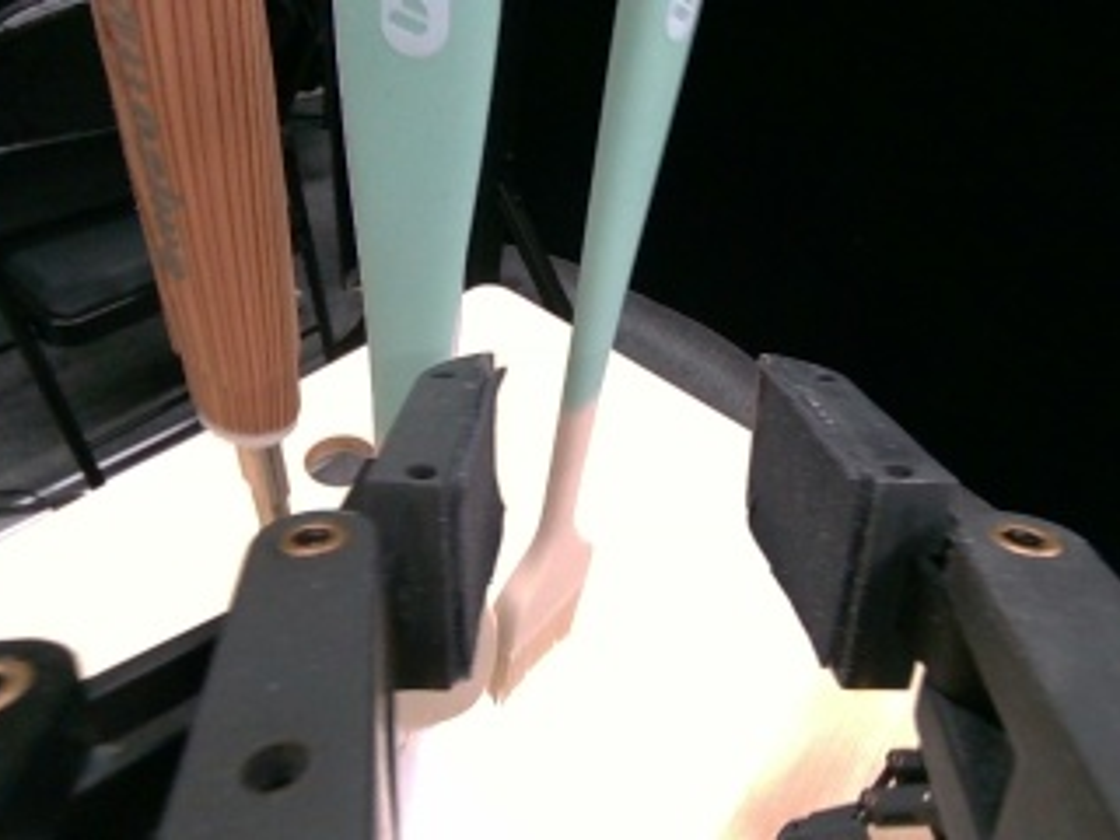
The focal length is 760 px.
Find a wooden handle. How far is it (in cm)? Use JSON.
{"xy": [187, 61], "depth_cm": 9.3}
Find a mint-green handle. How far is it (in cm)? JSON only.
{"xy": [414, 47], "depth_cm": 8.3}
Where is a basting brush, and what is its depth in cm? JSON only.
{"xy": [645, 54], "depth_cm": 9.7}
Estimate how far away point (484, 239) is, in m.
1.655
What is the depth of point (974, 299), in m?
1.139
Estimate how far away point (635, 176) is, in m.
0.108
